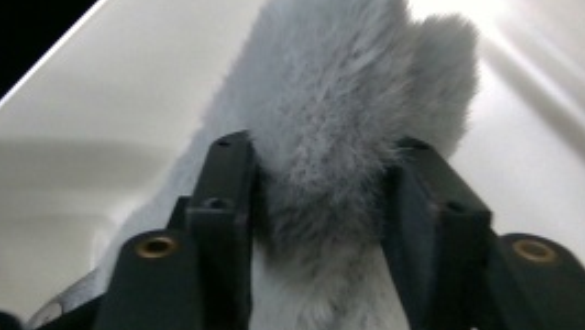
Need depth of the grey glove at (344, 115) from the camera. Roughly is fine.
9 centimeters
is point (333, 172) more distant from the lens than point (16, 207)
no
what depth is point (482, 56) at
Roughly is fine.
20 centimeters
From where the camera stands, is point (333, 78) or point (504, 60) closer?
point (333, 78)
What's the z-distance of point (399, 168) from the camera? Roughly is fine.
9 centimeters
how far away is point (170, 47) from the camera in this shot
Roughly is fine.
21 centimeters
